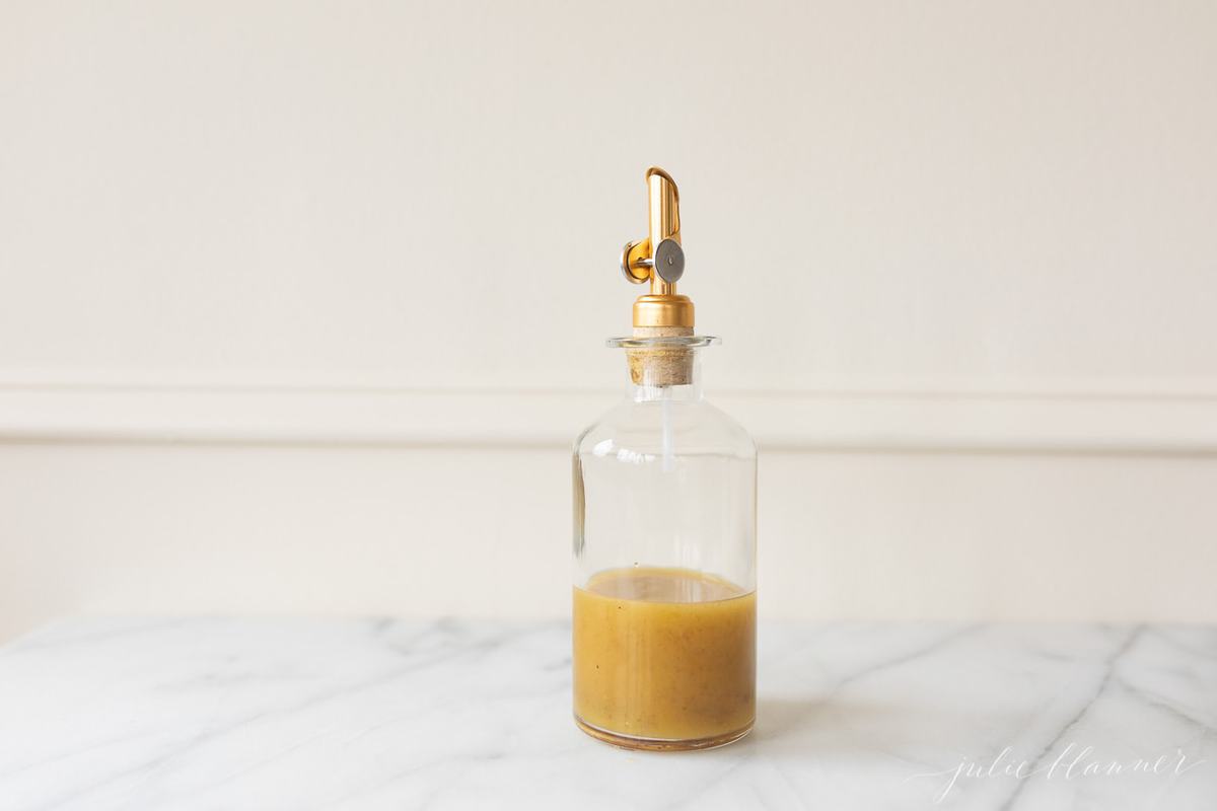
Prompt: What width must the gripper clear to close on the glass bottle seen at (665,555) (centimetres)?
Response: 6.9 centimetres

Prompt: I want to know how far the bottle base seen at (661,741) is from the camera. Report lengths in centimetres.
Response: 57.5 centimetres

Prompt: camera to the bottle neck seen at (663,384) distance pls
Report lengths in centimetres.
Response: 58.5 centimetres

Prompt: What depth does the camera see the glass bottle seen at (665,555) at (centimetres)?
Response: 61.3 centimetres

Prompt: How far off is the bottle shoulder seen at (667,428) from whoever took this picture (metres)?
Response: 0.608 metres

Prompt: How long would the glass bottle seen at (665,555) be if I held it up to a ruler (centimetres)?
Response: 22.3 centimetres

